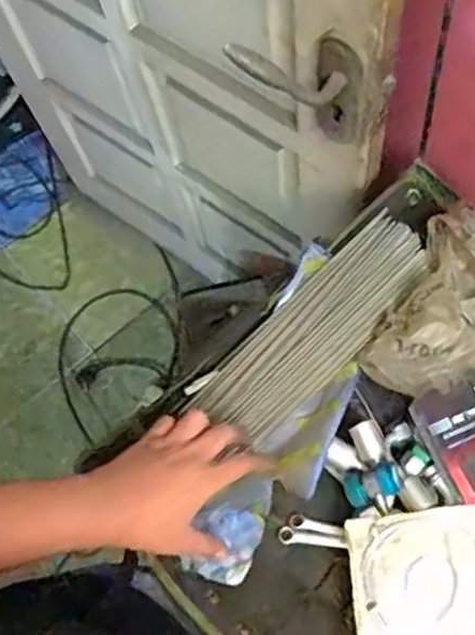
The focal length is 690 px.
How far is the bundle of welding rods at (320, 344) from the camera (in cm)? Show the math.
Opposite edges: (224, 423), (415, 233)
Real span ≈ 28.5 cm
Apparent span = √((415 − 224)² + (423 − 233)²) = 269 px
Distance = focal length × real span ÷ apparent span = 690 × 28.5 ÷ 269 = 73.1 cm
